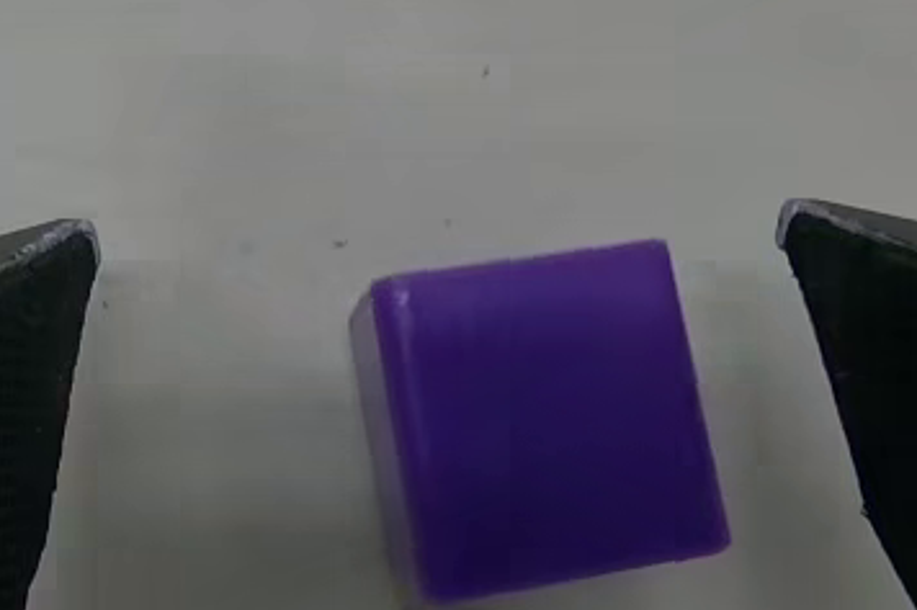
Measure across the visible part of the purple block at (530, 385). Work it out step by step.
True size ≈ 2.7 cm
Edge pixels: (508, 263), (565, 577)
Size in the image = √((565 - 508)² + (577 - 263)²) = 319 px
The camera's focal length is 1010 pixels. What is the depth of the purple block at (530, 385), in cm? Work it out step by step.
Distance = focal length · true size / size in the image = 1010 · 2.7 / 319 = 8.5 cm
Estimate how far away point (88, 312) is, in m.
0.108
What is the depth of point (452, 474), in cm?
8.4
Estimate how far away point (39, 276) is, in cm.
8.5
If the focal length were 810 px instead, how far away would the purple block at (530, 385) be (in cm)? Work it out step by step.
Distance = focal length · true size / size in the image = 810 · 2.7 / 319 = 6.9 cm
